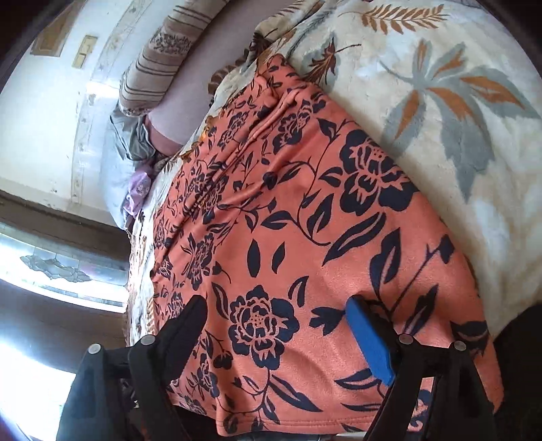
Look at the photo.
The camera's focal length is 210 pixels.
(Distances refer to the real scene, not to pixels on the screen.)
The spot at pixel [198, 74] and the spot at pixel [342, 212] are 61.3 cm apart.
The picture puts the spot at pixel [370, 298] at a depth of 10.4 cm.
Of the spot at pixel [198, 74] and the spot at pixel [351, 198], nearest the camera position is the spot at pixel [351, 198].
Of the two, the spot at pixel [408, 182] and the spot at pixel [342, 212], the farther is the spot at pixel [342, 212].
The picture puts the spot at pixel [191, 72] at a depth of 42.8 cm.
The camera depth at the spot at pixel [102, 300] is 88.0 cm.
